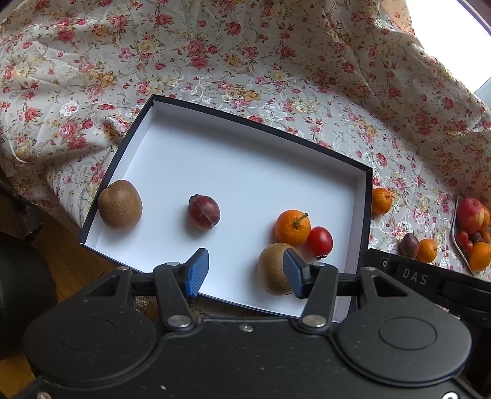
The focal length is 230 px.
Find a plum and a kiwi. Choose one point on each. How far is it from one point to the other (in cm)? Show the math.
Plum: at (203, 211), depth ≈ 24.4 cm
Kiwi: at (120, 204), depth ≈ 21.4 cm
Offset in the image plane ≈ 8.7 cm
Depth offset = 24.4 - 21.4 = 3.0 cm
Straight-line distance = sqrt(offset in the image plane^2 + depth offset^2) = sqrt(8.7^2 + 3.0^2) = 9.2 cm
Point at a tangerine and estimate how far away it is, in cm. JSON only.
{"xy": [291, 228], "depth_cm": 25.4}
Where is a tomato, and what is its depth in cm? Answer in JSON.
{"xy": [320, 241], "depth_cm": 26.1}
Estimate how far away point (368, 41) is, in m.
0.303
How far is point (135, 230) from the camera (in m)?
0.252
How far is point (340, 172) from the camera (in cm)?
31.6
